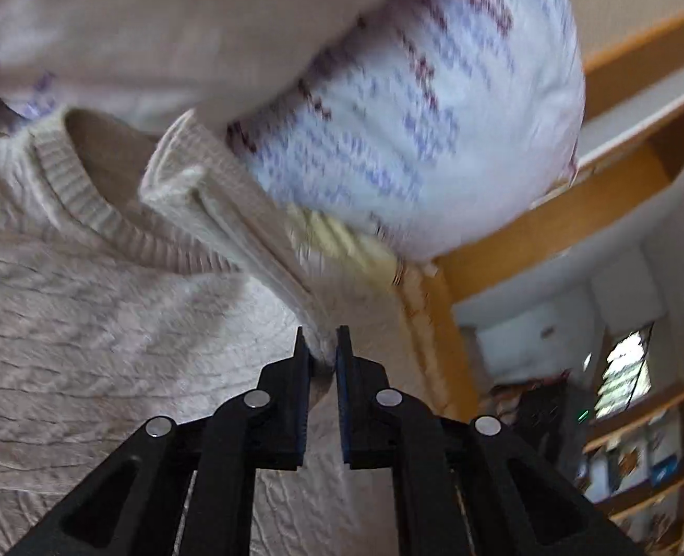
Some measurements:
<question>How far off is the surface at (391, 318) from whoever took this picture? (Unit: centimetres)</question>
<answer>38.4 cm</answer>
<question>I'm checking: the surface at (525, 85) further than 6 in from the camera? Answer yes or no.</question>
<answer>Yes</answer>
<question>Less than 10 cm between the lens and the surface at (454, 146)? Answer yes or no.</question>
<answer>No</answer>
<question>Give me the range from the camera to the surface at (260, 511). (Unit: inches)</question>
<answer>5.8 in</answer>
